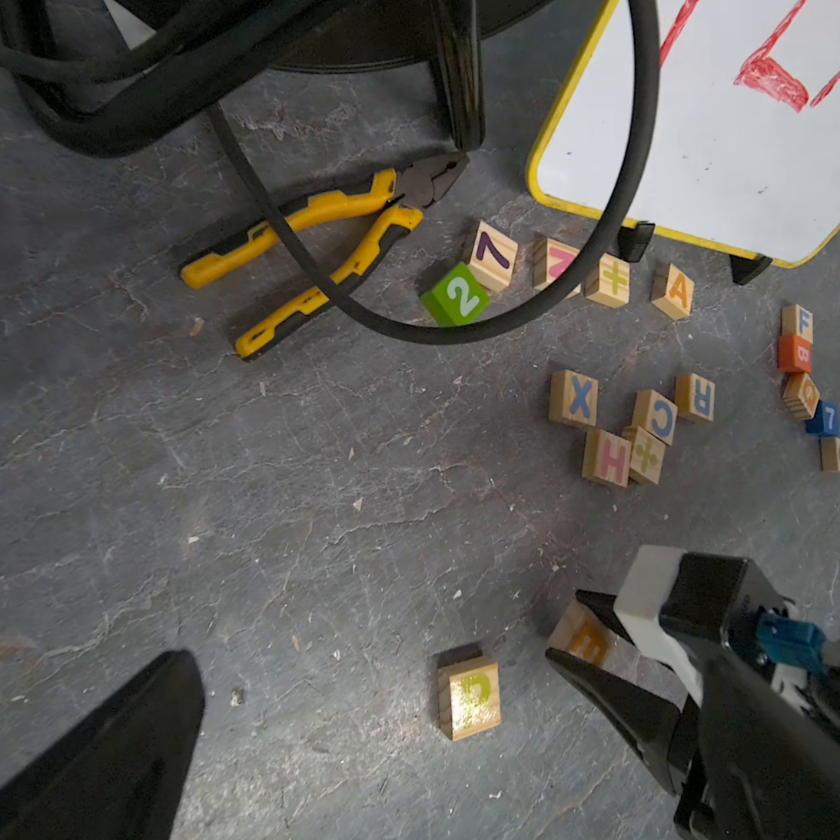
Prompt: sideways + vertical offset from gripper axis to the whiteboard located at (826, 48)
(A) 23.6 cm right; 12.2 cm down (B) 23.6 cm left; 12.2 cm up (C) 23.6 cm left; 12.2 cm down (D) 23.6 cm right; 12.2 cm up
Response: (D)

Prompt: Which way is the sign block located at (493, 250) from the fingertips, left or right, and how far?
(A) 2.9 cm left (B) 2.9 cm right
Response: (B)

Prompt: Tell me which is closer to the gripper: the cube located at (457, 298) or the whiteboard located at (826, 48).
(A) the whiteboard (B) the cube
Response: (B)

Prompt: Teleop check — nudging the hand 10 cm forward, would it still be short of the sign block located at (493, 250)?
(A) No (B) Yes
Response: (B)

